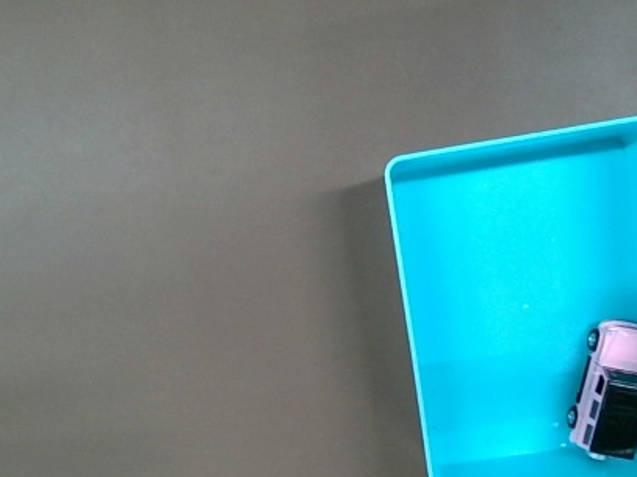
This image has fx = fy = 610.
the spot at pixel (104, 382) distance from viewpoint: 55.2 centimeters.
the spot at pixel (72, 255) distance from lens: 54.3 centimeters.
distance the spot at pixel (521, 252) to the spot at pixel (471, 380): 12.6 centimeters.
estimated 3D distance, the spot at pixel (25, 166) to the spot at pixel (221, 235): 18.2 centimeters.
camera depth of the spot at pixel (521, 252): 54.2 centimeters.
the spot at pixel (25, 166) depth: 53.6 centimeters.
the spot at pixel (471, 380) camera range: 55.0 centimeters.
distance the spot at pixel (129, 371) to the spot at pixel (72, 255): 11.6 centimeters.
